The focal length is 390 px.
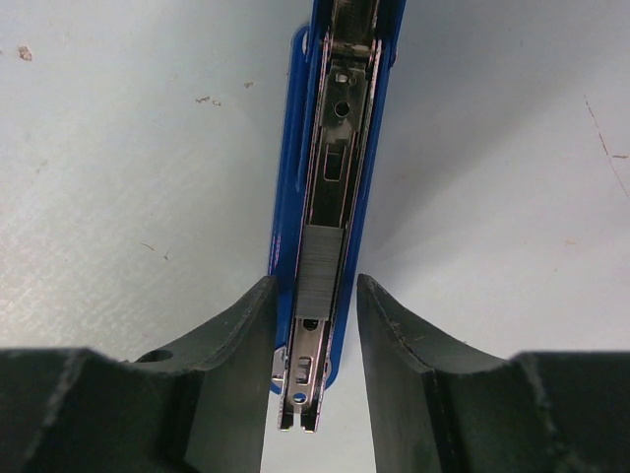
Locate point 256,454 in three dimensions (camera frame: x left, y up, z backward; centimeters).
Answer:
(1.6, -5.5, -9.7)

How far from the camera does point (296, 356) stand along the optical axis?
0.479ft

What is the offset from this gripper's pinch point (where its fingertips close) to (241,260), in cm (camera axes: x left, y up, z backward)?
(3.1, 0.8, -0.8)

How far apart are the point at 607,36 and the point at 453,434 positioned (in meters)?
0.149

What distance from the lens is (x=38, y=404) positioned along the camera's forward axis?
32 millimetres

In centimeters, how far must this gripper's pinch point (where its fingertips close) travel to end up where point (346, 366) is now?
5.8

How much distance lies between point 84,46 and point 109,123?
0.079ft

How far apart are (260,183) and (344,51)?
2.22 inches

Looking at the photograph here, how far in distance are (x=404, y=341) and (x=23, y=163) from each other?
0.472 feet

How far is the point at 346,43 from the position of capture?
0.108 meters

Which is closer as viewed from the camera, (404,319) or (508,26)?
(404,319)

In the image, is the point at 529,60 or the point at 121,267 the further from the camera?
the point at 121,267

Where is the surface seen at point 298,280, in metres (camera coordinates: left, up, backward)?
(0.007, -0.014, -0.135)

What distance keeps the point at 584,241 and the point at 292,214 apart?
0.421 ft

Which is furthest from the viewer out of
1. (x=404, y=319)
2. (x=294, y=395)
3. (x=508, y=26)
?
(x=294, y=395)

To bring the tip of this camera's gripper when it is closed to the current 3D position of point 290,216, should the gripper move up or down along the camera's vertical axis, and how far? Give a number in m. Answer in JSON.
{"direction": "up", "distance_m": 0.025}

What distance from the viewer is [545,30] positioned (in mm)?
129

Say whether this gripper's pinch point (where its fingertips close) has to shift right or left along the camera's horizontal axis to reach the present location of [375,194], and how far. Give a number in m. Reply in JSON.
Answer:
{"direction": "right", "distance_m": 0.023}

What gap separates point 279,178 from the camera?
137 mm

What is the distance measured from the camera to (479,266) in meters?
0.166

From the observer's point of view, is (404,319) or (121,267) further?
(121,267)

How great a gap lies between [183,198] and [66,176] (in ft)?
0.138

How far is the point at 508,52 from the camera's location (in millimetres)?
131

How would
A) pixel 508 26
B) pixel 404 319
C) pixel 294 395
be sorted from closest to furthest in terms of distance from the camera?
pixel 404 319, pixel 508 26, pixel 294 395

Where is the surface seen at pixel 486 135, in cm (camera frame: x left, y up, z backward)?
(-6.2, 3.9, -14.3)

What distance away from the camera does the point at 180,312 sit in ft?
0.544

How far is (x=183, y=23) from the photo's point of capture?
0.122 meters
